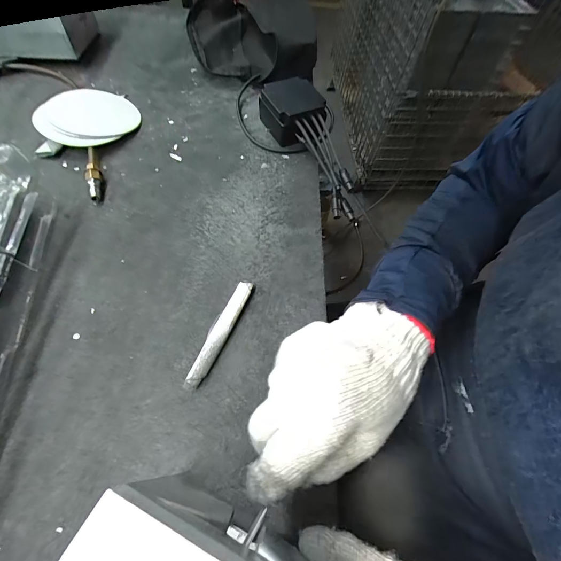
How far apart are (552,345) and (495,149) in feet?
0.632

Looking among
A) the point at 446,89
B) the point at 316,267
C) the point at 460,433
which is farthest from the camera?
the point at 446,89

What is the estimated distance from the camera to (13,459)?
0.814 feet

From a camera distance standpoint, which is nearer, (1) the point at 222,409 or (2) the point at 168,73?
(1) the point at 222,409

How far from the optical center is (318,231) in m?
0.378

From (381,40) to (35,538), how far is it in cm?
171.6

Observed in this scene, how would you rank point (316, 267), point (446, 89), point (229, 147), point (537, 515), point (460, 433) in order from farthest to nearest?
point (446, 89), point (229, 147), point (316, 267), point (460, 433), point (537, 515)

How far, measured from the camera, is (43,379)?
0.277 metres

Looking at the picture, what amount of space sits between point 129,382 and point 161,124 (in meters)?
0.381

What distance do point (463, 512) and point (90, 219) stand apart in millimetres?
511

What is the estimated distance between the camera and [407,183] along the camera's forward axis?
4.737 ft

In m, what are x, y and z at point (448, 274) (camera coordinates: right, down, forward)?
(0.142, -0.005, 0.257)

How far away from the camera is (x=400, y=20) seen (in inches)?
42.18

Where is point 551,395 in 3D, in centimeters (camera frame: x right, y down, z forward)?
(15.3, 6.5, 17.1)

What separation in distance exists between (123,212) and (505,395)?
0.415 m

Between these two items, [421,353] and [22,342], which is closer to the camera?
[421,353]

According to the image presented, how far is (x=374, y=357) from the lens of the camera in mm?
202

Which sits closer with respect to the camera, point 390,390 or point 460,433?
point 390,390

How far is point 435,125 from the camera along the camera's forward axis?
47.76 inches

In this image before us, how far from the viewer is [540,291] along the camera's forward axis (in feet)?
0.504

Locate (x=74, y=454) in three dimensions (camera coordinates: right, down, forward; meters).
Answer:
(-0.171, 0.144, 0.251)

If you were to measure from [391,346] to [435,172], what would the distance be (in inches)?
57.25

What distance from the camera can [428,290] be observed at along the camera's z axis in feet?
0.813
